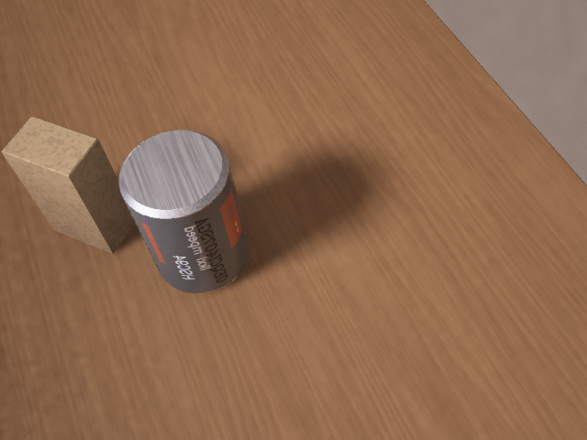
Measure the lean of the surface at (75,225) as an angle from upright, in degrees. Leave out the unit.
0
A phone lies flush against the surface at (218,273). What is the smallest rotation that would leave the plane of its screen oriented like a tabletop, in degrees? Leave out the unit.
90
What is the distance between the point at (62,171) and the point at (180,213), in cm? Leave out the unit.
10
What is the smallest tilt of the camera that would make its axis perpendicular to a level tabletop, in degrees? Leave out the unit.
34
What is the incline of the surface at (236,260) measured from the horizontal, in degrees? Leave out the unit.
90
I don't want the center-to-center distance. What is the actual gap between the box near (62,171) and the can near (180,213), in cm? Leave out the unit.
3
